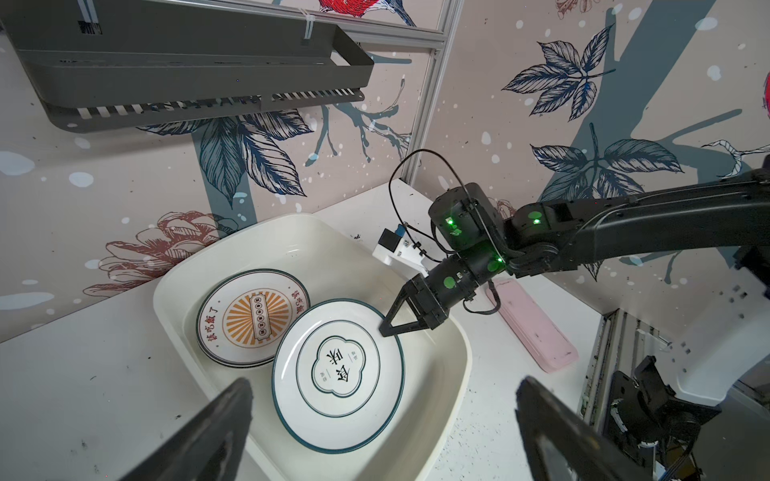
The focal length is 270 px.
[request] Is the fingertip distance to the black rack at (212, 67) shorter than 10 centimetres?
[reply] No
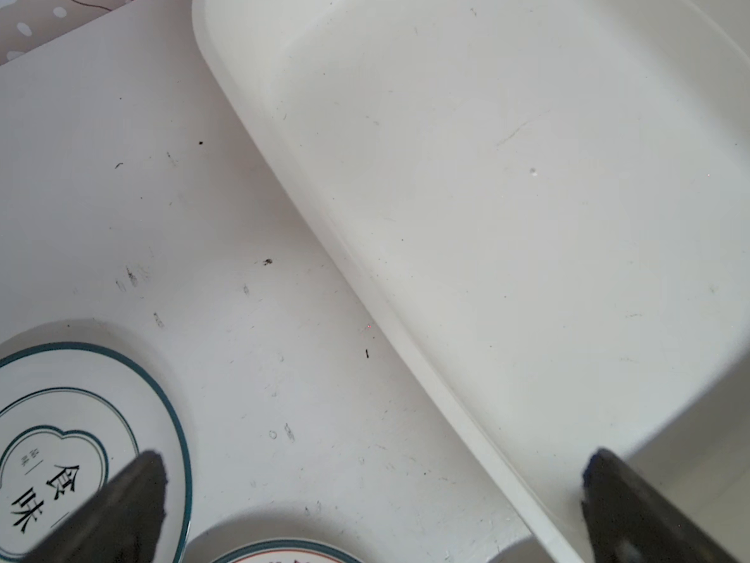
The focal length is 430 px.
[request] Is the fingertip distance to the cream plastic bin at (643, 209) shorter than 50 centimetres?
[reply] Yes
